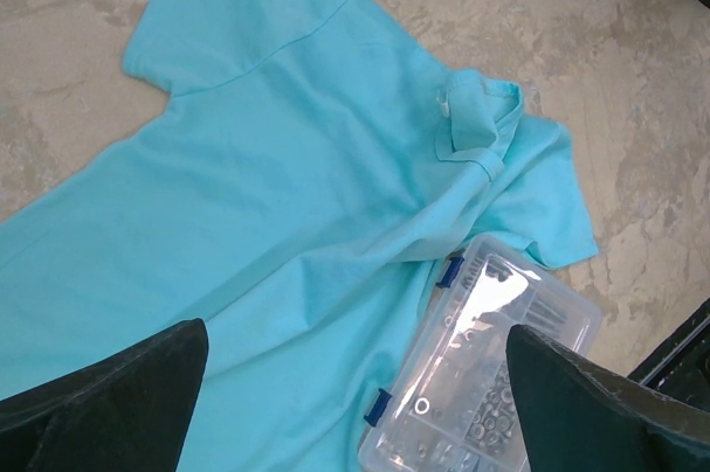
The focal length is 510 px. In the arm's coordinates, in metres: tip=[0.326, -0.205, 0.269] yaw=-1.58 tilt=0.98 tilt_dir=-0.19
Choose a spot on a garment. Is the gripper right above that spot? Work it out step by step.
Garment: at (269, 219)
Spot straight below the gripper: (285, 314)
Error right in the picture ≈ -0.013 m
Error up in the picture ≈ 0.073 m
Picture right, in the arm's axes = (cos(yaw), sin(yaw)) = (cos(-1.58), sin(-1.58)) = (-0.009, -1.000)
Picture up, in the arm's axes = (-sin(yaw), cos(yaw)) = (1.000, -0.009)
Move = error right × picture right + error up × picture up = -0.013 × (-0.009, -1.000) + 0.073 × (1.000, -0.009) = (0.073, 0.012) m
New position = tip + move = (0.326, -0.205) + (0.073, 0.012) = (0.399, -0.193) m
Length of the move = √(0.073² + 0.012²) = 0.074 m
Lined up (within 0.02 m)? 0.074 ≥ 0.02, so no
